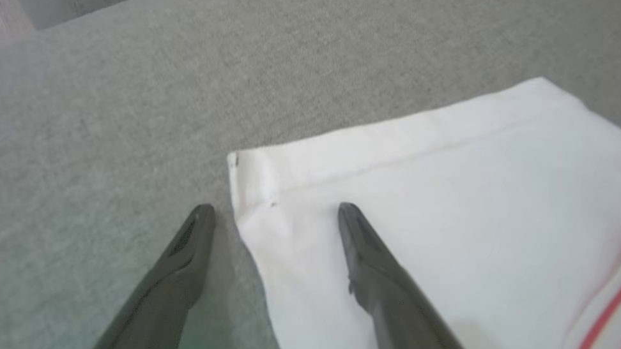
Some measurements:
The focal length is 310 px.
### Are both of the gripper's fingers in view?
Yes, both are visible.

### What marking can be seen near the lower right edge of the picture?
A red stripe

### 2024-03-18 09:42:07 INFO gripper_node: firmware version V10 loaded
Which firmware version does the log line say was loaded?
V10

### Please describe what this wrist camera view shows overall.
A white piece of cloth with hemmed edges lies on a grey surface, with one corner pointing toward the left. Two dark gripper fingers reach in from the bottom of the view, one over the grey surface and one over the cloth. Part of a red stripe shows at the lower right.

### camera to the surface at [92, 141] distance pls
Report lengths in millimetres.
100 mm

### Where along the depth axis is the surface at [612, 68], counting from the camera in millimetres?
164 mm

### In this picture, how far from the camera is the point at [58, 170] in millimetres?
94 mm

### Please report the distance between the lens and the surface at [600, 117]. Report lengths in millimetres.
145 mm

